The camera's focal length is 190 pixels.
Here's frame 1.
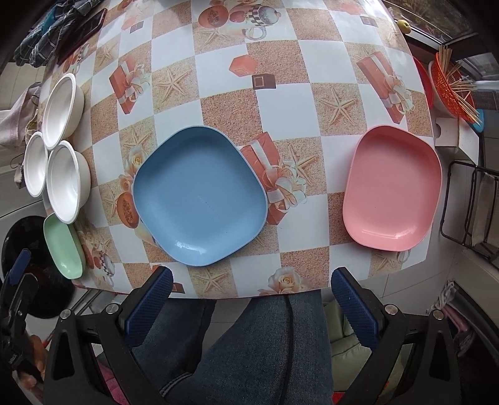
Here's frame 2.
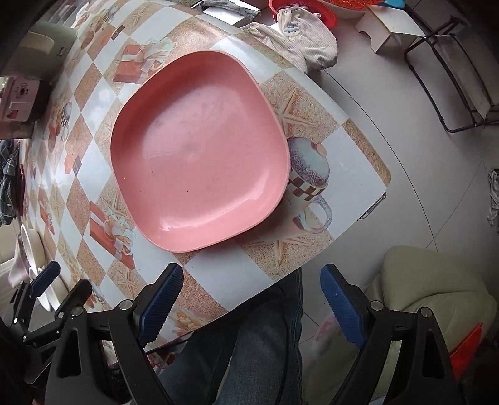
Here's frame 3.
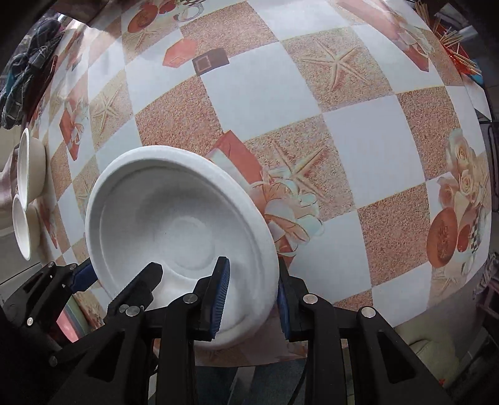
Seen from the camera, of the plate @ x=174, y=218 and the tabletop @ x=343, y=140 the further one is the plate.
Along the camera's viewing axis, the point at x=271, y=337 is fourteen centimetres out.
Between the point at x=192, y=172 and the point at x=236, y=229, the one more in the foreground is the point at x=192, y=172.
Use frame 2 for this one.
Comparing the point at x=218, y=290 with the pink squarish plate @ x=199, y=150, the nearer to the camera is the pink squarish plate @ x=199, y=150.
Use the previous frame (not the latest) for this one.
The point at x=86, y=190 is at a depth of fourteen centimetres.
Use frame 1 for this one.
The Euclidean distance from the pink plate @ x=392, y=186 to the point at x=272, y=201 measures sixteen centimetres.
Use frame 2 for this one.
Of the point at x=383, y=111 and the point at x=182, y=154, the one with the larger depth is the point at x=383, y=111.
